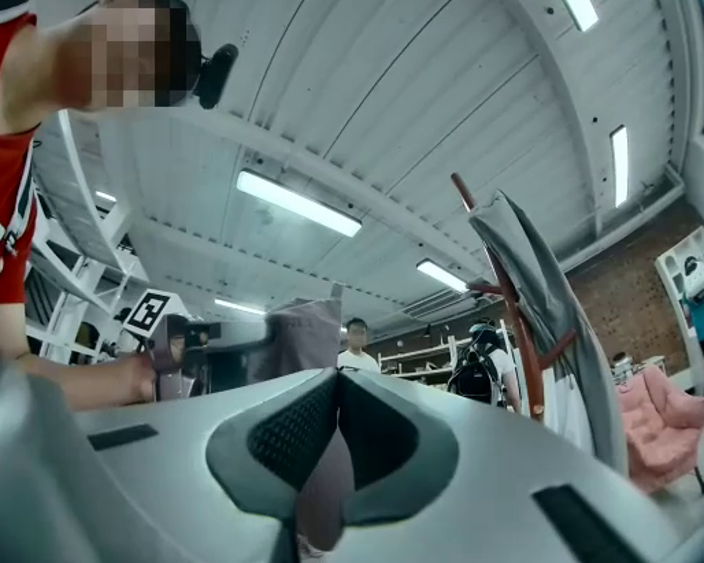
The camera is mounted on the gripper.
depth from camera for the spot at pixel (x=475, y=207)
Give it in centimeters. I'd say 43.5 centimeters.
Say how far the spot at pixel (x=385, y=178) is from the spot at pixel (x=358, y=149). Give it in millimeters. It comes to 396 millimeters.
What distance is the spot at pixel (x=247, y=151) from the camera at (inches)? I'd say 58.7 inches.
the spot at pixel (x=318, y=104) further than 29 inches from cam yes
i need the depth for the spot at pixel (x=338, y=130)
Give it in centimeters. The depth is 138.7 centimeters.
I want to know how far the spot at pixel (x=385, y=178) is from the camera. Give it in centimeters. Around 180.1 centimeters.
